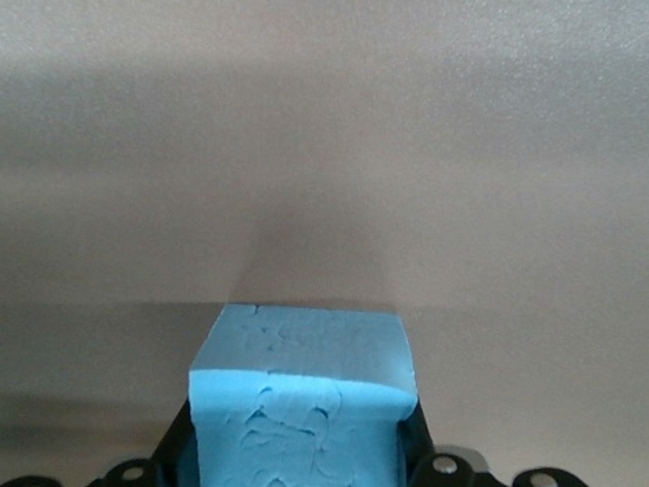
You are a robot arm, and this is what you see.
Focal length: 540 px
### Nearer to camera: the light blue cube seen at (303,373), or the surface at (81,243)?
The closer one is the light blue cube seen at (303,373).

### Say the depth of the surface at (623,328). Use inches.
Around 7.4 inches.

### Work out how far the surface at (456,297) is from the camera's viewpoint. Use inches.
About 7.3 inches from the camera.

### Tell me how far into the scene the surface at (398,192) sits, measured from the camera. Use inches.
About 6.9 inches.

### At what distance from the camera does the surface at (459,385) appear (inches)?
7.7 inches.

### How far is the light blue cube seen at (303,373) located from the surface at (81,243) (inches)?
Around 3.8 inches.

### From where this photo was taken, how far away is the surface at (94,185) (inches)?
I'd estimate 7.0 inches.

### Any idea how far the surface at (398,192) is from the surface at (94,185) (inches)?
Just about 3.9 inches.

